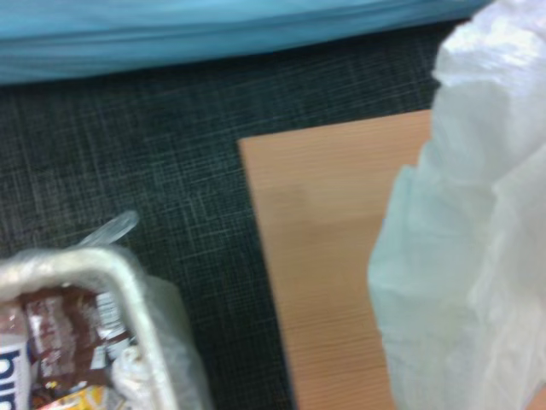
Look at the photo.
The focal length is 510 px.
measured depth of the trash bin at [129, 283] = 42.4 cm.
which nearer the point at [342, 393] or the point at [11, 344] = The point at [342, 393].
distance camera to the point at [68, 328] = 47.1 cm.
